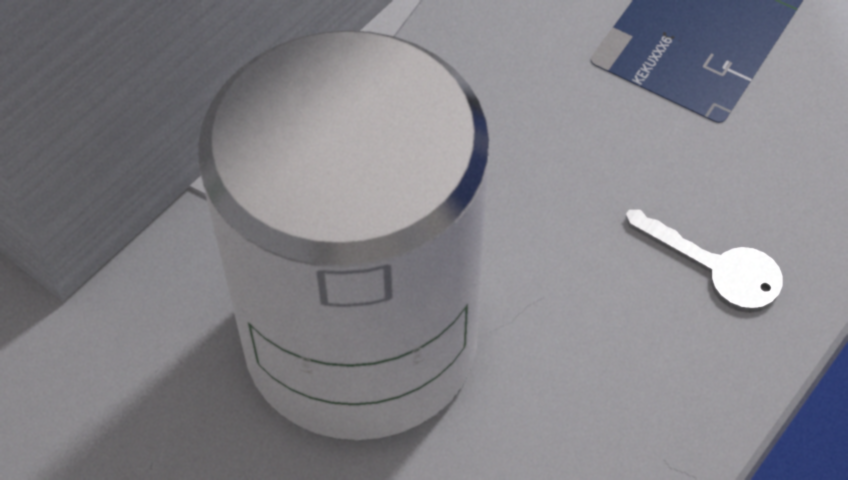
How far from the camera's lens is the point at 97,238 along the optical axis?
17.39 inches

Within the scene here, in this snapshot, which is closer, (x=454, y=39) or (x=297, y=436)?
(x=297, y=436)

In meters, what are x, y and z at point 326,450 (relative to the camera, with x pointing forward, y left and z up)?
(0.420, 0.030, -0.064)

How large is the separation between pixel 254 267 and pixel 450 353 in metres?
0.075

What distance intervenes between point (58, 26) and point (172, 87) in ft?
0.209

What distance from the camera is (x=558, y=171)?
47.5 centimetres

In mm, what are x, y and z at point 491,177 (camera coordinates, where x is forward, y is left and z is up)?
(474, -23, 21)

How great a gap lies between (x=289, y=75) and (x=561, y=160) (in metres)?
0.147

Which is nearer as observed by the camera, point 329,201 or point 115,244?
point 329,201

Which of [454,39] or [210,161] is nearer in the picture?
[210,161]

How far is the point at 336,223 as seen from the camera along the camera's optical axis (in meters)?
0.332

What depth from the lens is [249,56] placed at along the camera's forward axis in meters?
0.455

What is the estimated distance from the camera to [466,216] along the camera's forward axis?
0.343 metres

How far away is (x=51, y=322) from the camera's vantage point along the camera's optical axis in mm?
444

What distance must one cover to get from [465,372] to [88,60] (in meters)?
0.145

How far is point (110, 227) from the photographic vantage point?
1.457 ft

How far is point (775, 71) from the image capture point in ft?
1.635
